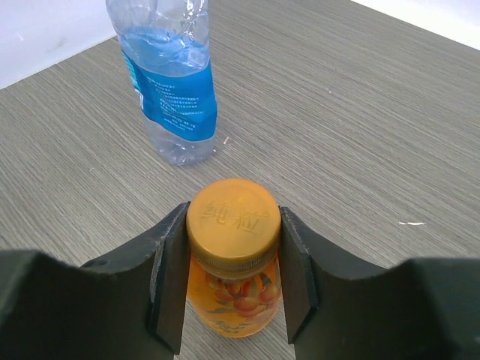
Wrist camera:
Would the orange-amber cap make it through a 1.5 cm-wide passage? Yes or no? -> No
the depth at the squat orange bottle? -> From where the picture was taken, the squat orange bottle is about 13.0 cm away.
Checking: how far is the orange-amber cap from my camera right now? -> The camera depth at the orange-amber cap is 11.9 cm.
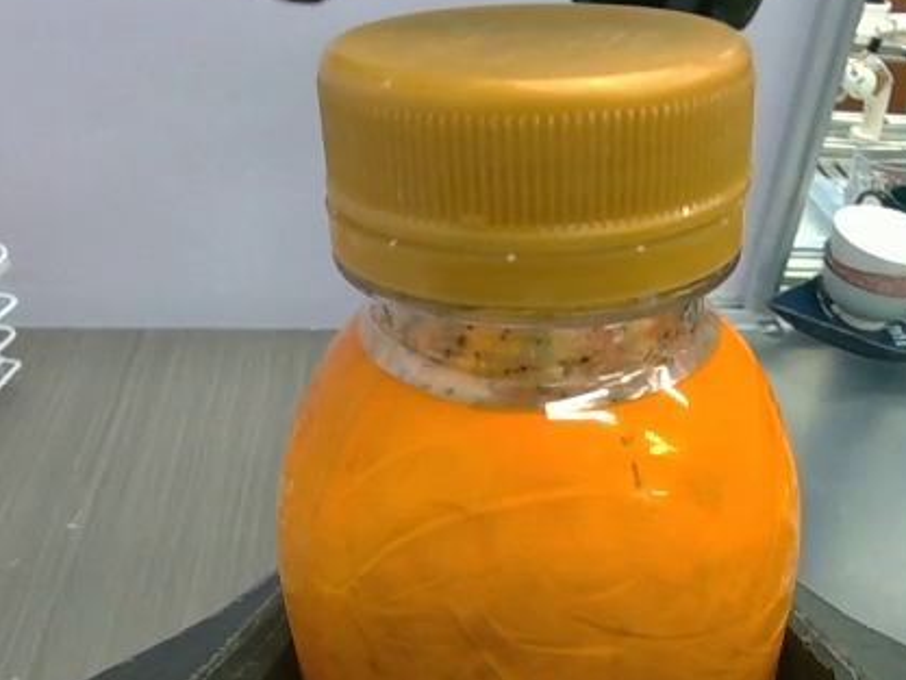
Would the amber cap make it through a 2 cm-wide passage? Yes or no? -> No
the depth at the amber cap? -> From where the picture was taken, the amber cap is about 6.6 cm away.
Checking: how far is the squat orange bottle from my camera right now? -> The camera depth at the squat orange bottle is 7.9 cm.
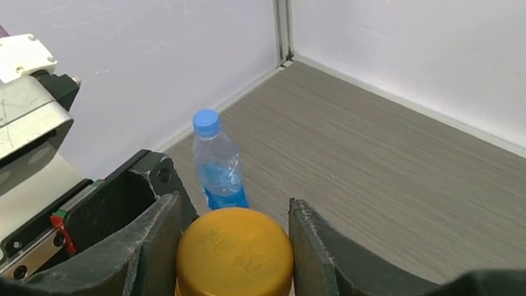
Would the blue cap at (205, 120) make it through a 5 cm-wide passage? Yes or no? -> Yes
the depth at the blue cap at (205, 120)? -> From where the picture was taken, the blue cap at (205, 120) is about 48.6 cm away.
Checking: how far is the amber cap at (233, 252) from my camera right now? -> The camera depth at the amber cap at (233, 252) is 12.3 cm.
